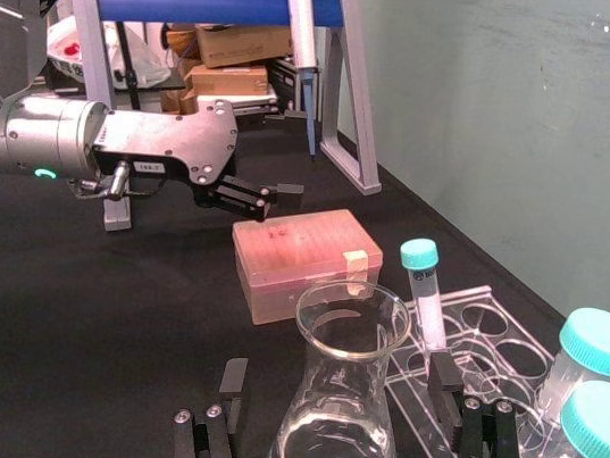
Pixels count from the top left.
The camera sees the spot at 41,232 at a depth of 48.1 cm.
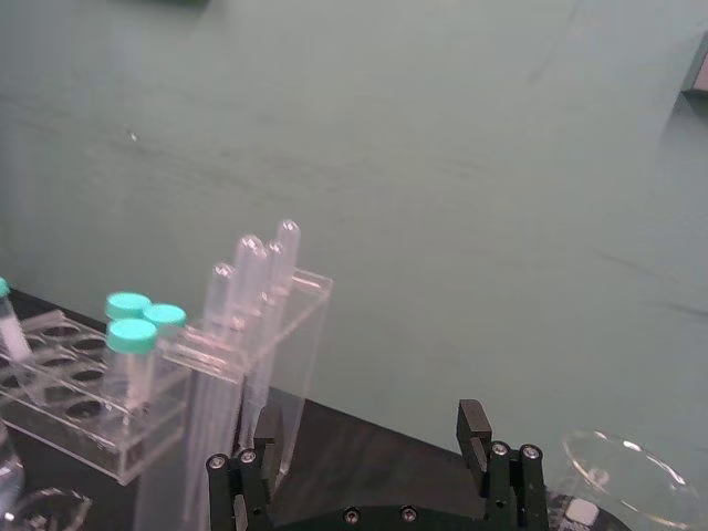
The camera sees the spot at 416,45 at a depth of 71.6 cm.
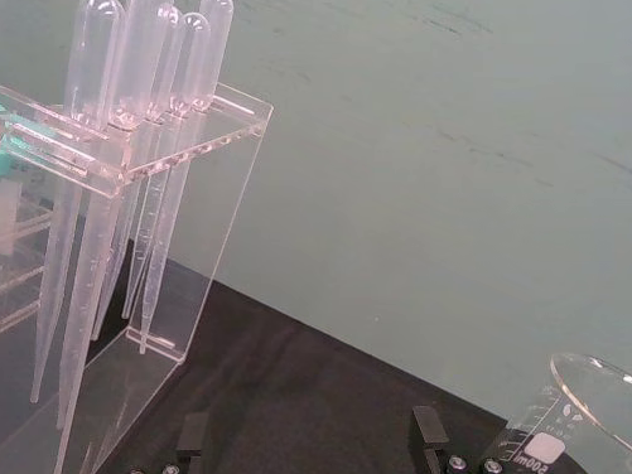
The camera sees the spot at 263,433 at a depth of 31.5 cm.
